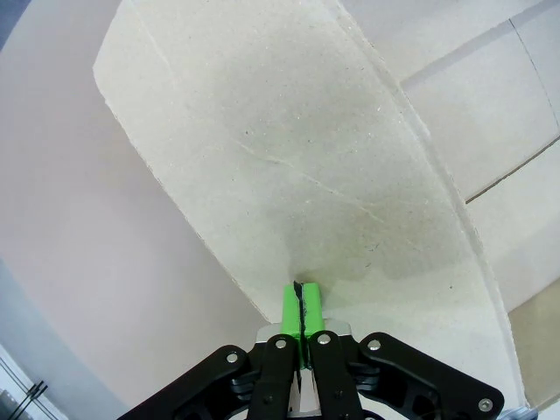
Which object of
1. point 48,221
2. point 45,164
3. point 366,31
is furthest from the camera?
point 48,221

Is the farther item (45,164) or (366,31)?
(45,164)

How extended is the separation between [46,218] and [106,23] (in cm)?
20.7

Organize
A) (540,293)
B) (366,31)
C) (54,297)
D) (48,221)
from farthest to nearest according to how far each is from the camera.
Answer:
(54,297) → (48,221) → (540,293) → (366,31)

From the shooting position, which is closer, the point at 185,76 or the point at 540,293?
the point at 185,76

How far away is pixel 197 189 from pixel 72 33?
0.697 ft

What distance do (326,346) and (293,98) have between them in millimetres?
85

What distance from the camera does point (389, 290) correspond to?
0.128m

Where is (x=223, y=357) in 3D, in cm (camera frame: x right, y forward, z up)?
(-1.8, 9.5, -4.7)

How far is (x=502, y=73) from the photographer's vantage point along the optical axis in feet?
0.537

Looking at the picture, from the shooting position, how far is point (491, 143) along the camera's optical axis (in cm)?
18.2

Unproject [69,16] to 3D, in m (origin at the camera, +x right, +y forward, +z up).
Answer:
(-0.184, 0.196, 0.175)

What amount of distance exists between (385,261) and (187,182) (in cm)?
9.3

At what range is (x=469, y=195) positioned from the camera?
0.196m

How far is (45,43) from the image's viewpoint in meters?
0.207

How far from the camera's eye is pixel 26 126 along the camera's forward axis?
24.1 cm

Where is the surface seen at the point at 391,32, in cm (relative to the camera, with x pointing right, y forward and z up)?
(7.2, 17.1, 11.6)

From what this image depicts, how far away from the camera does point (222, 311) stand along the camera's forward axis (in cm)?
26.9

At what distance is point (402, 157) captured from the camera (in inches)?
4.03

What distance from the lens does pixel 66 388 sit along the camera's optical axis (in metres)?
0.415

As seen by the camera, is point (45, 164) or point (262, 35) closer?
point (262, 35)

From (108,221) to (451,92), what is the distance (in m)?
0.294

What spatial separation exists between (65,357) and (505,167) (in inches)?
22.65
